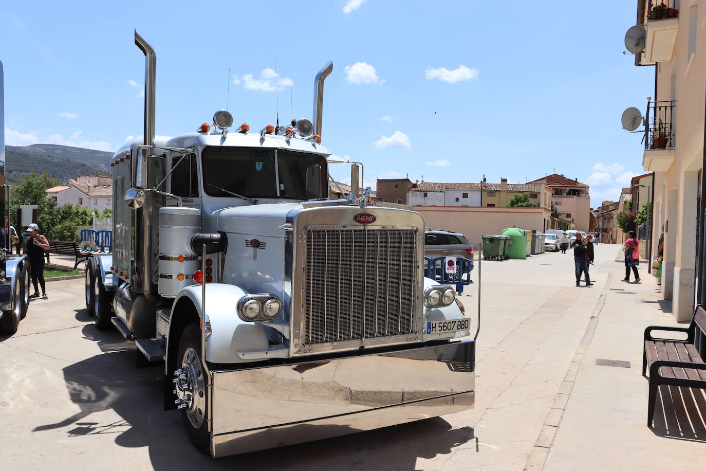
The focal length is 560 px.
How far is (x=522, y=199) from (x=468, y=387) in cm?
7316

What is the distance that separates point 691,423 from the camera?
4.99 metres

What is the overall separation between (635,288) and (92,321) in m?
14.0

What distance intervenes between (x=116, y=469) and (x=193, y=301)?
50.7 inches

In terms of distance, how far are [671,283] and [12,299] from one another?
1358 centimetres

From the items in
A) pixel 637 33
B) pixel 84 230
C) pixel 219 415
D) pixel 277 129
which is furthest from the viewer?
pixel 84 230

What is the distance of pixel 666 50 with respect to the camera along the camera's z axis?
13.3 metres

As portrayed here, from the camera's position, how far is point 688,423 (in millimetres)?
5004

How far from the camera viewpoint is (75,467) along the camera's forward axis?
159 inches

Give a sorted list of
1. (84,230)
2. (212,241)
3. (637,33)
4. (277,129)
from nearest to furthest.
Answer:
(212,241) → (277,129) → (637,33) → (84,230)

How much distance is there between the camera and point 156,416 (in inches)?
200

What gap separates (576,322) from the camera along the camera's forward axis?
1036 cm

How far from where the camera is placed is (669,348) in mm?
6016

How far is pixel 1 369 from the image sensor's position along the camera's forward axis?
648cm

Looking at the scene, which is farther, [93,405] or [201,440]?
[93,405]

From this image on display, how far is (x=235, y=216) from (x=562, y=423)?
345 cm

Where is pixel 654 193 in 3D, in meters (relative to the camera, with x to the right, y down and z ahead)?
(11.86, -1.65, 22.02)

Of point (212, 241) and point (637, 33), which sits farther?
point (637, 33)

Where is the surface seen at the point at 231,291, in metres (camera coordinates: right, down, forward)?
(-0.96, 0.44, 4.41)

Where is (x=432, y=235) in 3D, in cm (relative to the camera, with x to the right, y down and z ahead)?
(281, -1, 1978)

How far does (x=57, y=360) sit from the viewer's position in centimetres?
695

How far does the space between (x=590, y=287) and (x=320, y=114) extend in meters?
12.2

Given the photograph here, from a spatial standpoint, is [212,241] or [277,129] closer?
[212,241]
